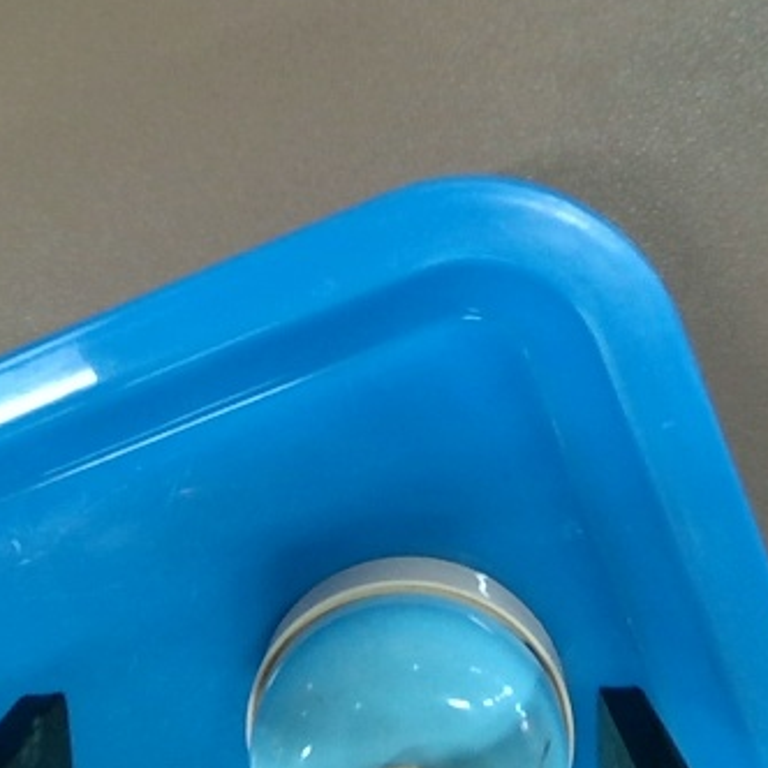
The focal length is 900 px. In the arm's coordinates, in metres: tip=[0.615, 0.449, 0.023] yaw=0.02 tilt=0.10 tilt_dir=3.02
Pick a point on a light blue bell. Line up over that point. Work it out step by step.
Light blue bell: pixel (410, 725)
Going straight down, the gripper lands at: (332, 706)
Gap right in the image: about 0.015 m
Gap up in the image: about 0.003 m
Image right, in the arm's axes = (cos(yaw), sin(yaw)) = (cos(0.02), sin(0.02)) = (1.000, 0.020)
Image up, in the arm's axes = (-sin(yaw), cos(yaw)) = (-0.020, 1.000)
Move = gap right * image right + gap up * image up = 0.015 * (1.000, 0.020) + 0.003 * (-0.020, 1.000) = (0.015, 0.003) m
Goal = tip + move = (0.615, 0.449) + (0.015, 0.003) = (0.630, 0.452) m
Distance to move = sqrt(0.015^2 + 0.003^2) = 0.015 m
Lined up before moving (within 0.02 m)? 0.015 < 0.02, so yes
